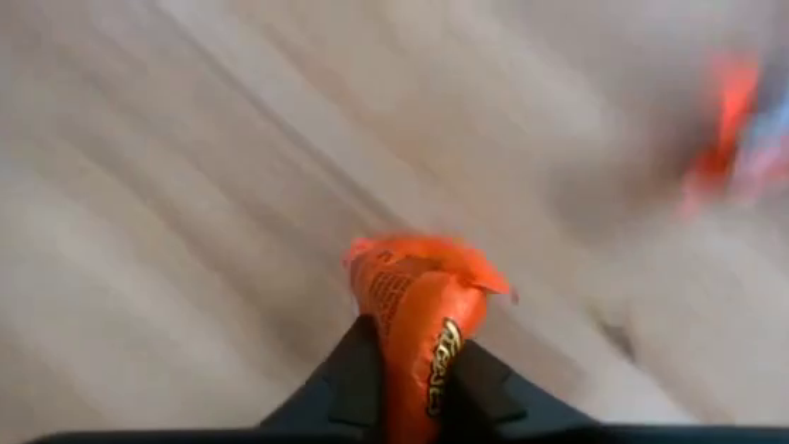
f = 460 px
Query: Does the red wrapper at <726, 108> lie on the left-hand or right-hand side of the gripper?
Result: right
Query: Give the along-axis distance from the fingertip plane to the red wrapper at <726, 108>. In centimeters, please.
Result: 3.7
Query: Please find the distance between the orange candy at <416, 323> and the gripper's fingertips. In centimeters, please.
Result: 2.5
